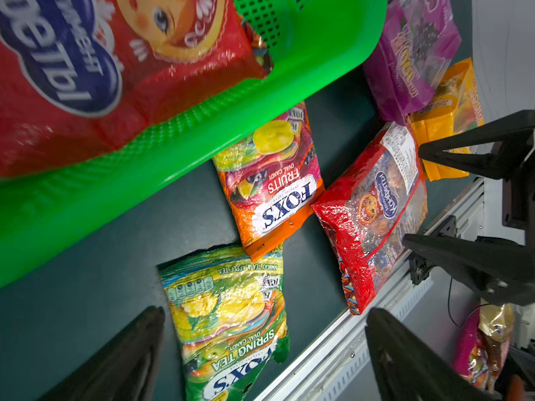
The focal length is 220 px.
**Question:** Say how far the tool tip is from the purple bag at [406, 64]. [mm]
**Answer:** 337 mm

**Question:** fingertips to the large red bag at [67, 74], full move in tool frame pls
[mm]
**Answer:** 110 mm to the left, then 88 mm up, then 77 mm forward

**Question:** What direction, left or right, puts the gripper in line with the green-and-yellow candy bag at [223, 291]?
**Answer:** left

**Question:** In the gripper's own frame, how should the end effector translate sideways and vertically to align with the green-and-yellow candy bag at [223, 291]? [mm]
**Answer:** 42 mm to the left, then 91 mm down

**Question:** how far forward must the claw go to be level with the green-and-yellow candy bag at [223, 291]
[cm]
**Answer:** 9.6 cm

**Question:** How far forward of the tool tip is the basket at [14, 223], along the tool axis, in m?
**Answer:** 0.020 m

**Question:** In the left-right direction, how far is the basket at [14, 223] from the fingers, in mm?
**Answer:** 111 mm to the left

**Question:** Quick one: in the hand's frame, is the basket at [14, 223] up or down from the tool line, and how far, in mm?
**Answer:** 33 mm up

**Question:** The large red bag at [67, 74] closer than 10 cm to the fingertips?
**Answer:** no

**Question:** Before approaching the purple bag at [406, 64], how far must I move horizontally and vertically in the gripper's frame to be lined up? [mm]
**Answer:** 181 mm to the right, then 99 mm up

